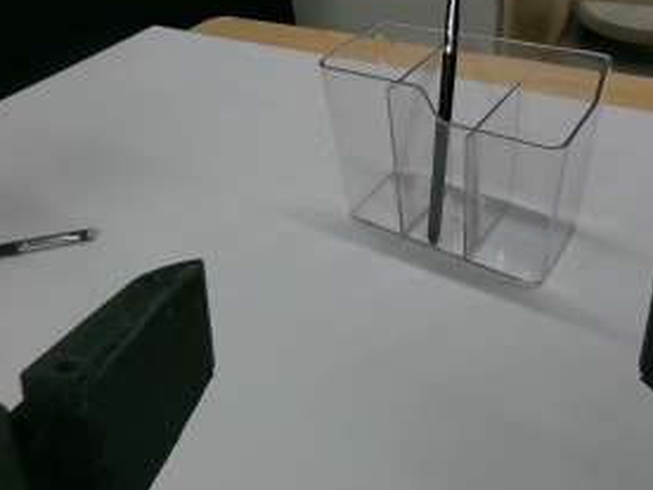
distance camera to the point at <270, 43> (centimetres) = 62.1
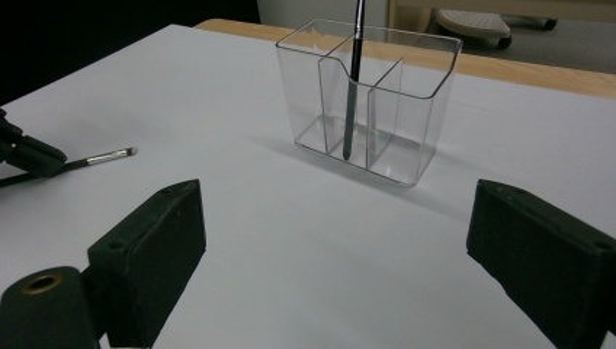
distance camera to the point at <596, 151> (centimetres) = 26.5
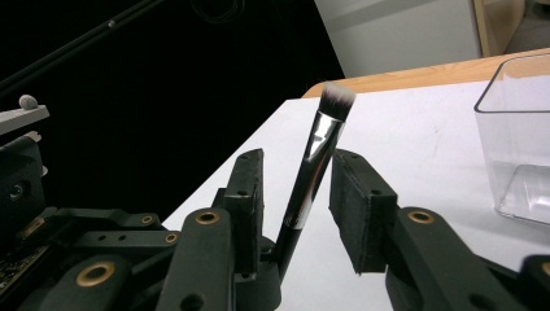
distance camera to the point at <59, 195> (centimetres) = 98.8
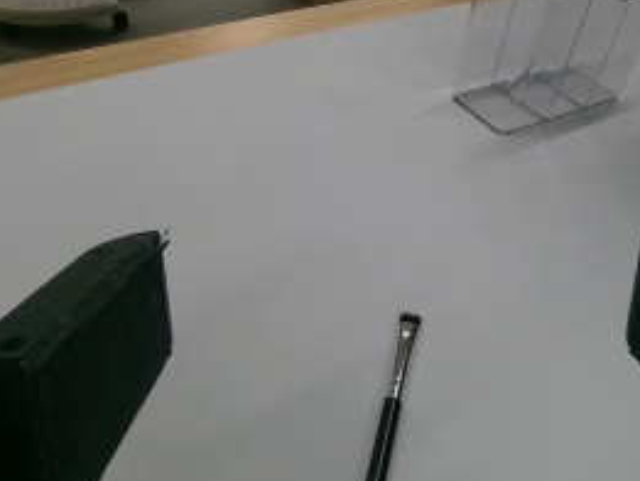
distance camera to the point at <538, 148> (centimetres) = 35.4
